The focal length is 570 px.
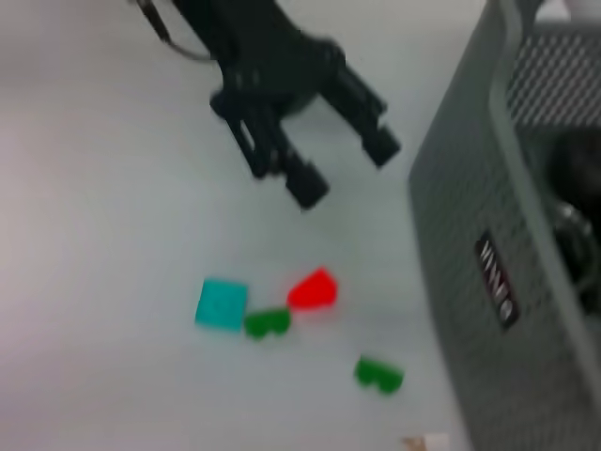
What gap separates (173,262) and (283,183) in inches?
4.33

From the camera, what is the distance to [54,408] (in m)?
0.36

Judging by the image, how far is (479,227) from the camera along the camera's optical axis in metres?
0.35

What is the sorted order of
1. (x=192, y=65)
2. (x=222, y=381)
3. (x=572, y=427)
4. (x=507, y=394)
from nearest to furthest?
(x=572, y=427) → (x=507, y=394) → (x=222, y=381) → (x=192, y=65)

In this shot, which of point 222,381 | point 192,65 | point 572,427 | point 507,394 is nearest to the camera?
point 572,427

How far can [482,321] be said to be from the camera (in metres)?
0.35

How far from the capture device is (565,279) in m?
0.27

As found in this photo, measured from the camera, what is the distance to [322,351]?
40.1 centimetres

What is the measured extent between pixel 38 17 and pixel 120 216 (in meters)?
0.22

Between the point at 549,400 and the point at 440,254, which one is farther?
the point at 440,254

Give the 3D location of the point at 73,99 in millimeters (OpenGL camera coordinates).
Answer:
(-191, 106, -472)

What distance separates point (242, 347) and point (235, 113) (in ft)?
0.54

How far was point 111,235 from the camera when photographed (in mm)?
419

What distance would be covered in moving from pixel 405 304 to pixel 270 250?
10.9cm

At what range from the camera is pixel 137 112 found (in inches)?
18.70

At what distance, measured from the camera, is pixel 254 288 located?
0.42m

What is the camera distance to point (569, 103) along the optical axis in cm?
48.5

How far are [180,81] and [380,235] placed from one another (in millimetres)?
219

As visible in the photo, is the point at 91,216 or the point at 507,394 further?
the point at 91,216

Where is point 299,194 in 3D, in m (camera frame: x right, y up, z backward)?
(-0.004, 0.019, -0.312)

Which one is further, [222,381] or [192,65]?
[192,65]

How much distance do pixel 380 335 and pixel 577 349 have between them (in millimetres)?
169

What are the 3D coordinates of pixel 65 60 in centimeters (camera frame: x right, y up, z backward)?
(-20.5, 14.2, -49.0)
